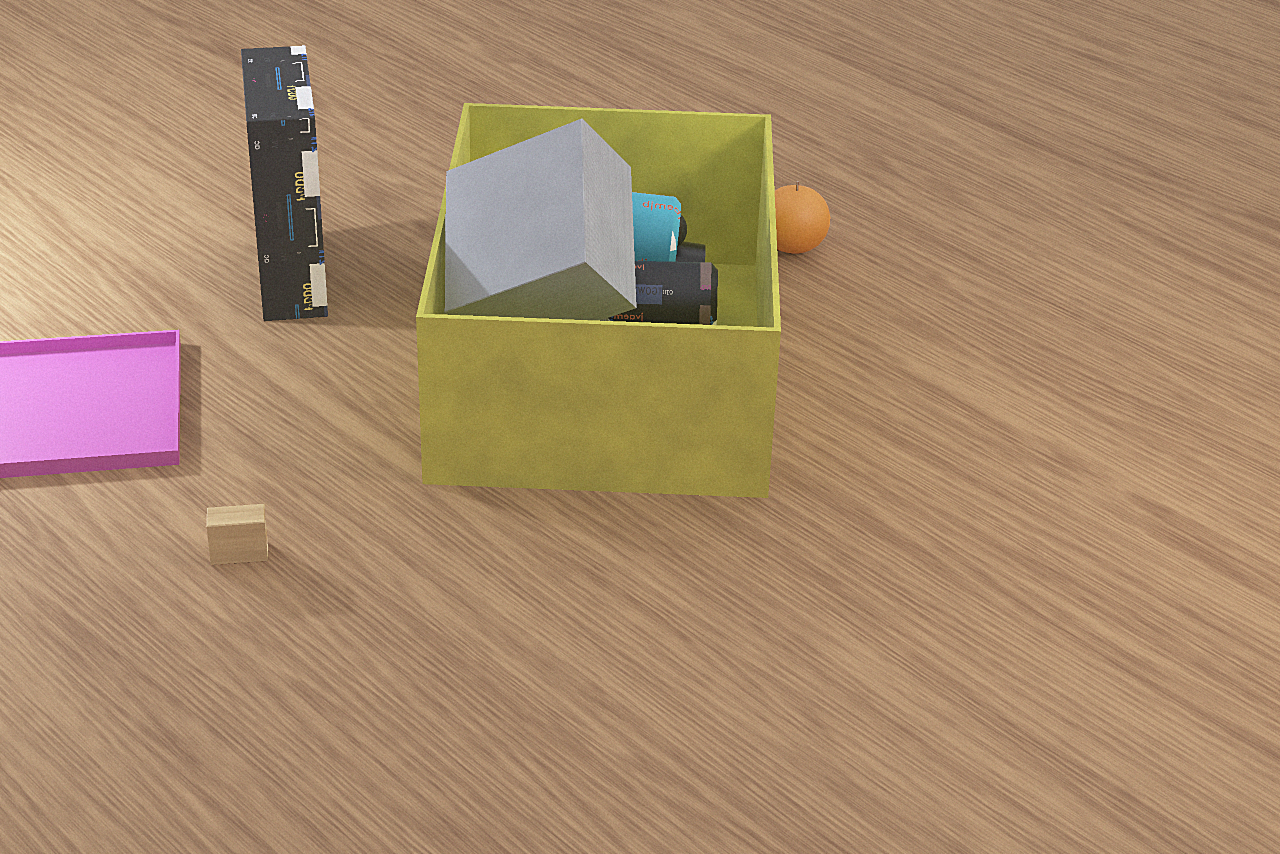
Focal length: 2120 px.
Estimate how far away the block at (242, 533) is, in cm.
168.1
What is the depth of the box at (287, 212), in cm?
204.2
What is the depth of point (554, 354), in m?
1.760
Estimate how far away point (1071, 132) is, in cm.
243.7
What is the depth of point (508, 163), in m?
1.850
